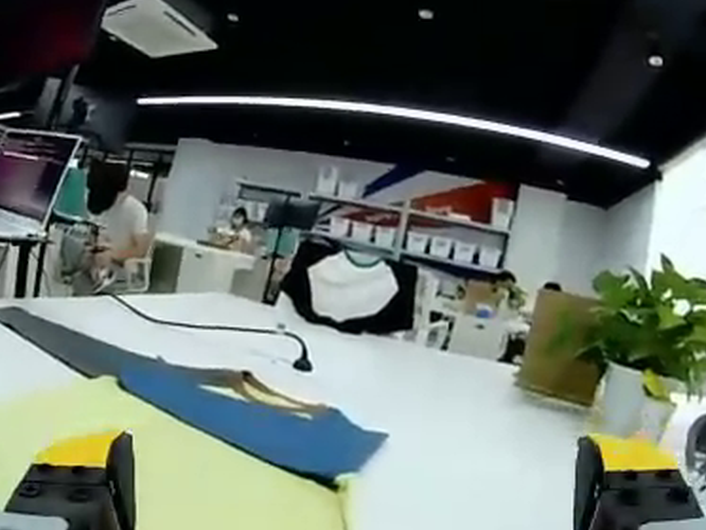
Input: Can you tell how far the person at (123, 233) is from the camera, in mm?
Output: Close to 2290 mm.
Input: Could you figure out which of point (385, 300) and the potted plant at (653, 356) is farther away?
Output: Point (385, 300) is the more distant one.
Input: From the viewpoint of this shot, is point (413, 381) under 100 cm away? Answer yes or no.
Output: yes
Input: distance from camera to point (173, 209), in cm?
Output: The camera is 602.7 cm from point (173, 209).
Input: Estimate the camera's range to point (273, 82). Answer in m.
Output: I'd say 4.002 m.
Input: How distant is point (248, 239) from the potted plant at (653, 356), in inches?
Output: Looks like 183.0 in.
